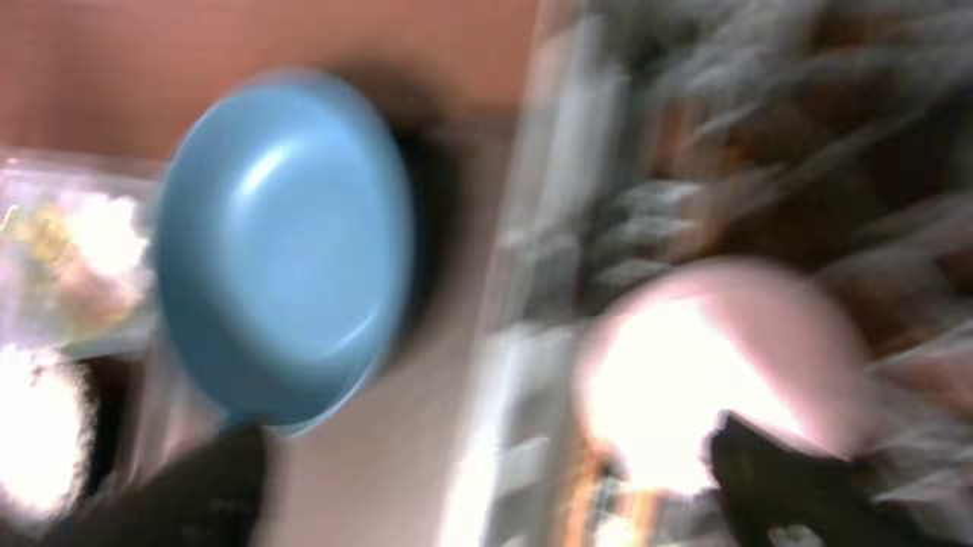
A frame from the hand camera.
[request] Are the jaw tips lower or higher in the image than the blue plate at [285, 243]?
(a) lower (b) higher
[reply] a
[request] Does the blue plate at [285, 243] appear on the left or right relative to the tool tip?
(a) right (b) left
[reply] b
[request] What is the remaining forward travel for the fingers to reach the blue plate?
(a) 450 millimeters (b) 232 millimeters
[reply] b
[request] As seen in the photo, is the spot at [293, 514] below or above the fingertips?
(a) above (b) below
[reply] b
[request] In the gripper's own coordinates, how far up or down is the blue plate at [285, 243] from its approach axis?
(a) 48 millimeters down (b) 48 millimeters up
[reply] a
